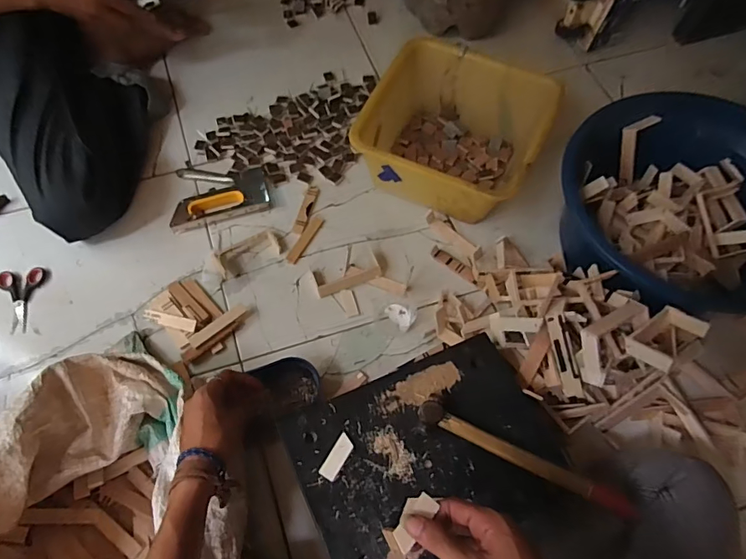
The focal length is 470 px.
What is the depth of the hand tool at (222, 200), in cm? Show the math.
Opposite edges: (173, 212), (271, 188)
Actual size across the view ≈ 17.8 cm
Size in the image = √((271 - 173)² + (212 - 188)²) = 101 px
Distance = focal length · actual size / size in the image = 470 · 17.8 / 101 = 82.8 cm
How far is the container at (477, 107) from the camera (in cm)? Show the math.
Opposite edges: (370, 96), (536, 159)
Actual size across the view ≈ 30.0 cm
Size in the image = √((536 - 370)² + (159 - 96)²) = 178 px
Distance = focal length · actual size / size in the image = 470 · 30.0 / 178 = 79.2 cm
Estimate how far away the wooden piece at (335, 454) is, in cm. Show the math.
Opposite edges: (349, 438), (323, 478)
Actual size across the view ≈ 5.4 cm
Size in the image = √((349 - 323)² + (478 - 438)²) = 48 px
Distance = focal length · actual size / size in the image = 470 · 5.4 / 48 = 52.9 cm
